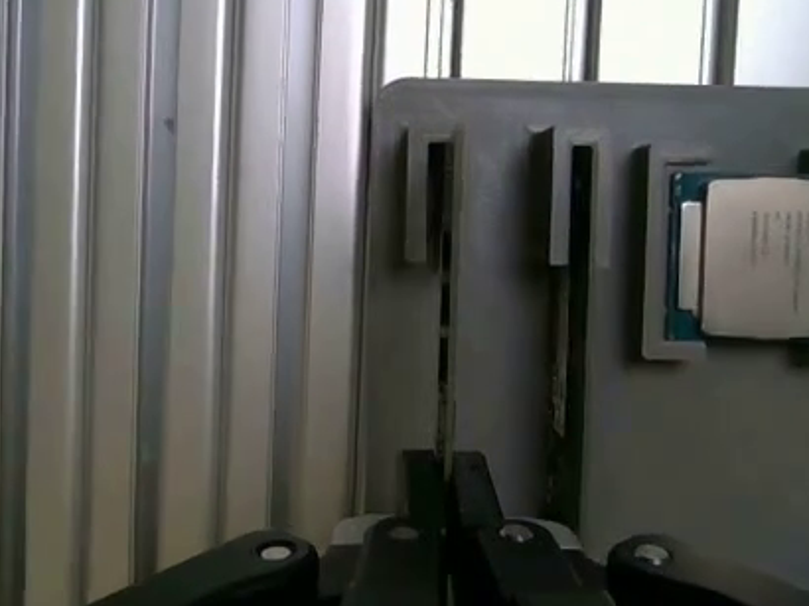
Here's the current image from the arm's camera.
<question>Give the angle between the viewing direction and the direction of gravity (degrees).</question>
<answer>6 deg.</answer>
